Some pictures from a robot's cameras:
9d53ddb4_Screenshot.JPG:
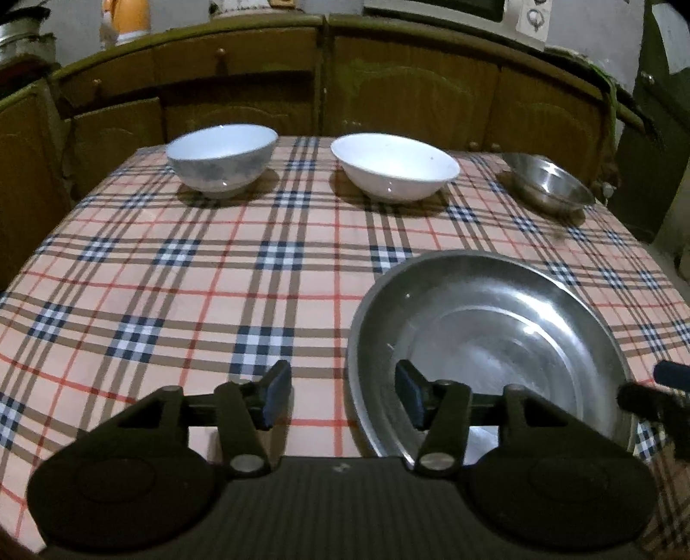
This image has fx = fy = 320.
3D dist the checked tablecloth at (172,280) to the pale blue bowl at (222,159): 12.6 centimeters
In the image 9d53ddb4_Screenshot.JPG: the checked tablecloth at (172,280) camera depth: 24.8 centimeters
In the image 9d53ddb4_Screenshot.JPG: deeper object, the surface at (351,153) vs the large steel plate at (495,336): The surface at (351,153)
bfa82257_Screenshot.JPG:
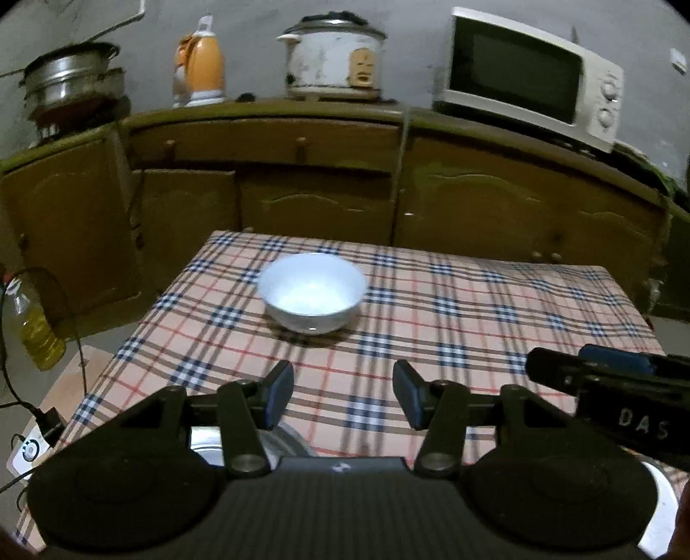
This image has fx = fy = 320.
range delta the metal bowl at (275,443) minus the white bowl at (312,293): -16.9 centimeters
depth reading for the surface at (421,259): 57.5 centimeters
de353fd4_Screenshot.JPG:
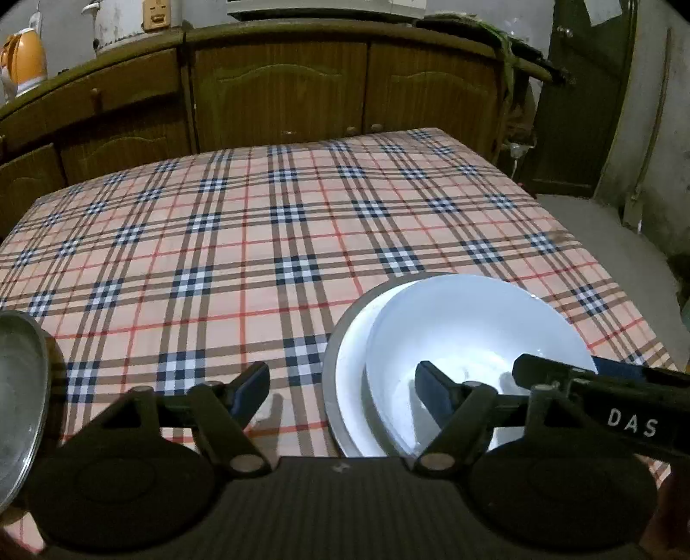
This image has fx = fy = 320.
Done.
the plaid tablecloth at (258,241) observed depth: 32.6 centimeters
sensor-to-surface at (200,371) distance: 21.2 centimeters
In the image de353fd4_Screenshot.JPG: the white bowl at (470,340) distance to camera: 18.8 centimeters
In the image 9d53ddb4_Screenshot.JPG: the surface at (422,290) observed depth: 22.3 centimeters
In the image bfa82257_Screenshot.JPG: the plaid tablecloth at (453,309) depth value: 46.8 centimeters
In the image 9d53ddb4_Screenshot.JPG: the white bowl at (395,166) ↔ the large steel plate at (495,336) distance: 27.5 centimeters
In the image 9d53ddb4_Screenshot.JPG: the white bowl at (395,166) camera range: 39.7 centimeters
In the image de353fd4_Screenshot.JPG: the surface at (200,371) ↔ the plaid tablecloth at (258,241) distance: 16.0 centimeters
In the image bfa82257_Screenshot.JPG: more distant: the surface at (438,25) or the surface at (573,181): The surface at (438,25)
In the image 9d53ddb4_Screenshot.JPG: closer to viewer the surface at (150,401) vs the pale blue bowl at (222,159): The surface at (150,401)
